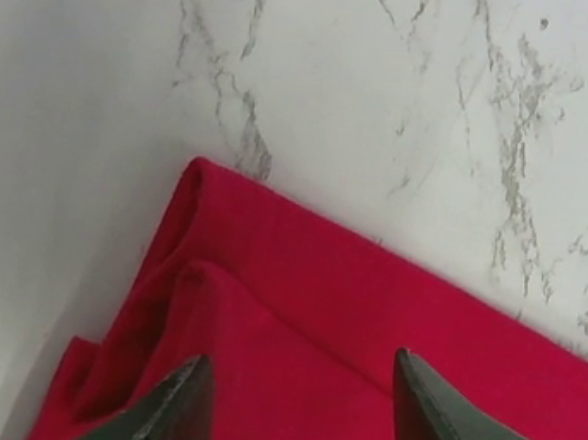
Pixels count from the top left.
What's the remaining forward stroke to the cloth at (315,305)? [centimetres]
3.9 cm
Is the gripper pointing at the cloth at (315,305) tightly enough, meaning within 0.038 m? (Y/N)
Y
